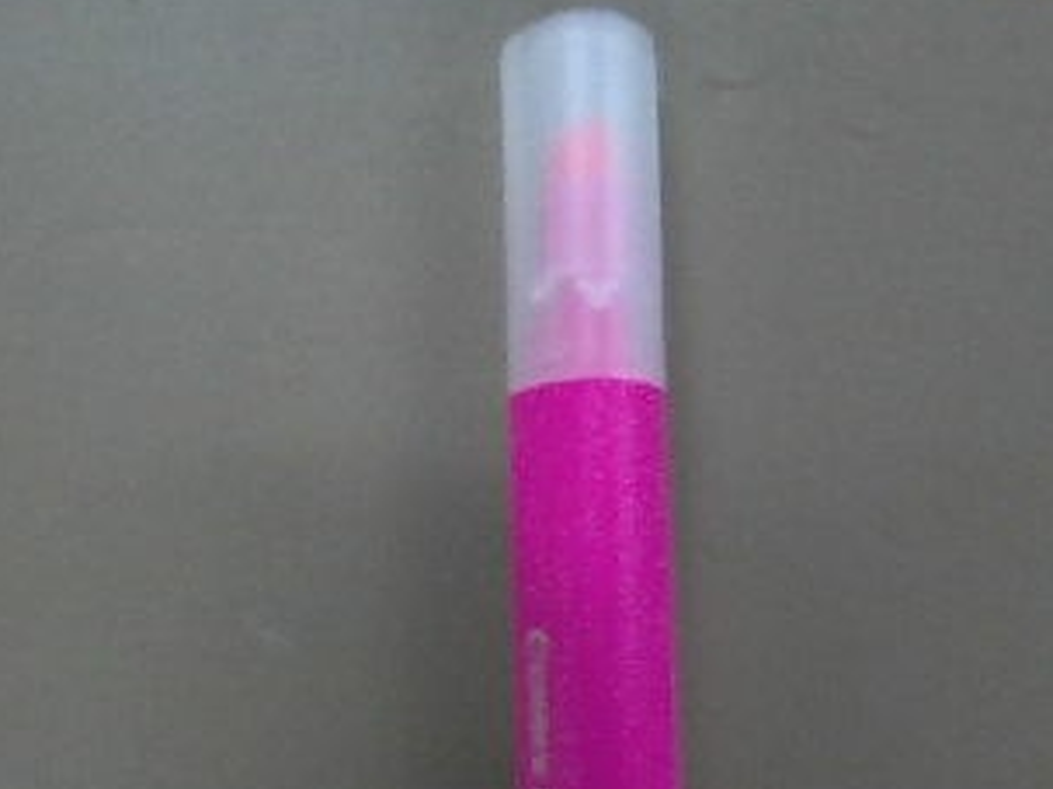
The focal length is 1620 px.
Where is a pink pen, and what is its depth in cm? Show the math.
Location: (592, 467)
Edge pixels: (520, 693), (673, 688)
Size in pixels = sqrt((673 - 520)^2 + (693 - 688)^2) = 153 px
Real size: about 1.4 cm
Depth = focal length * real size / size in pixels = 1620 * 1.4 / 153 = 14.8 cm
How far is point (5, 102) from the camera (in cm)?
16.6
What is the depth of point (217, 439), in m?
0.16
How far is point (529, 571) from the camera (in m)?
0.15
